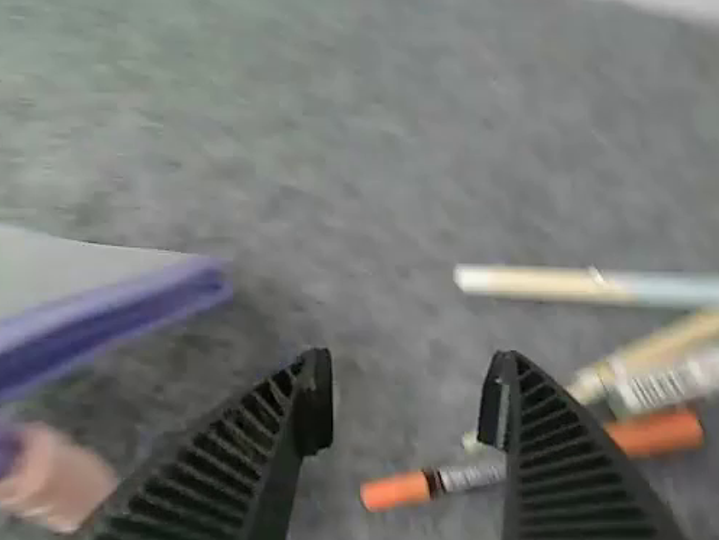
the depth at pixel [434, 100]?
a: 0.36 m
b: 0.19 m
c: 0.10 m
=> a: 0.36 m
Checking: how far is pixel [404, 128] from my camera right now?
a: 0.16 m
b: 0.35 m
c: 0.03 m
d: 0.07 m
=> b: 0.35 m
Need the closer of pixel [33, 119] and the slim orange marker at [408, 487] to the camera.
a: the slim orange marker at [408, 487]
b: pixel [33, 119]
=> a: the slim orange marker at [408, 487]
